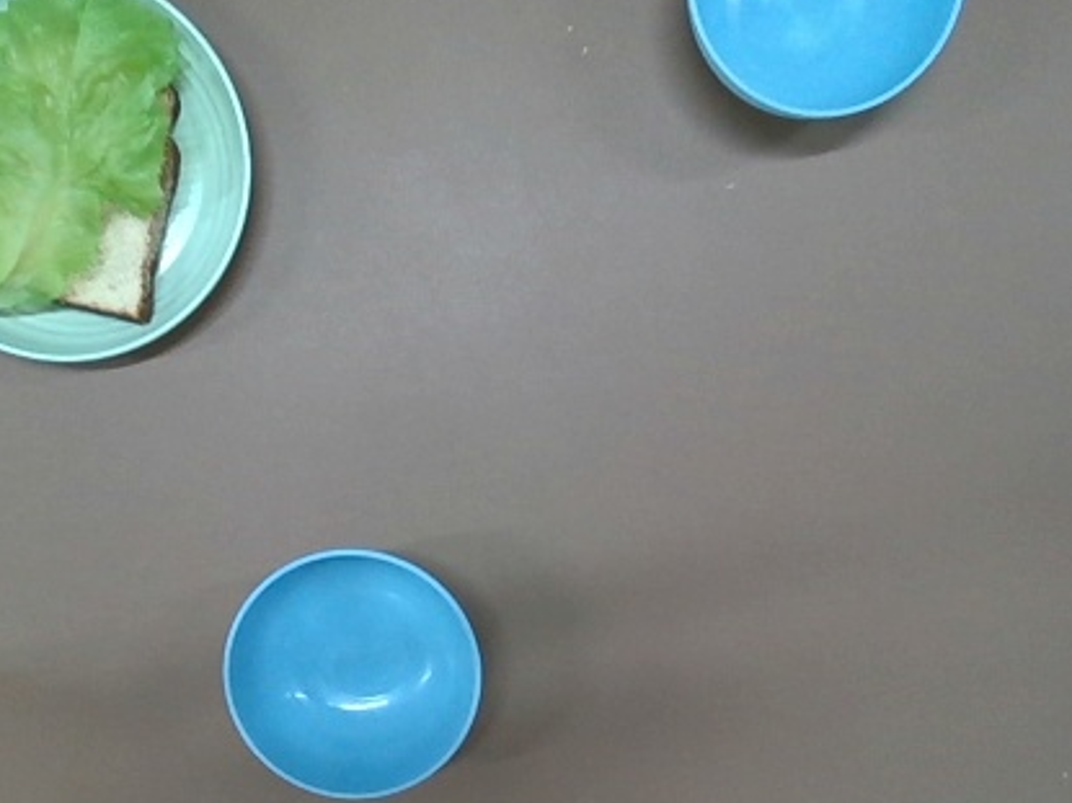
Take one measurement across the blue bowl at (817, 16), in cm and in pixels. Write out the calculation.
True size ≈ 12.9 cm
Edge pixels: (690, 19), (954, 19)
Apparent size = 954 - 690 = 264 px
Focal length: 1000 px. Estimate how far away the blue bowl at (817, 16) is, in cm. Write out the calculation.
Distance = focal length × true size / apparent size = 1000 × 12.9 / 264 = 48.9 cm
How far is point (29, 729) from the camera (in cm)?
58.0
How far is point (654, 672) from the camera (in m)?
0.579
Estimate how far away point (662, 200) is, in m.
0.539
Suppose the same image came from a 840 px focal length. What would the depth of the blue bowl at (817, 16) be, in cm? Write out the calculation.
Distance = focal length × true size / apparent size = 840 × 12.9 / 264 = 41.0 cm
